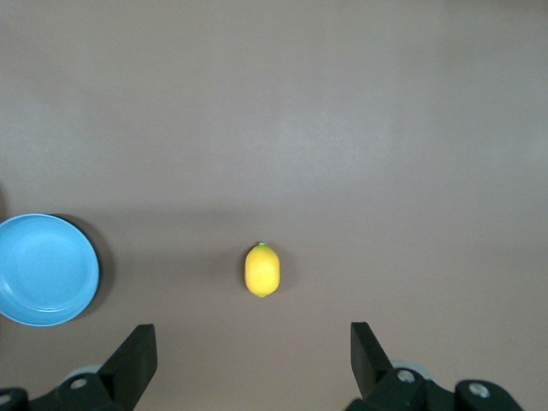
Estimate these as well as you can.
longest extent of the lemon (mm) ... 92
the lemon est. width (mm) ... 58
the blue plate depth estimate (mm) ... 580
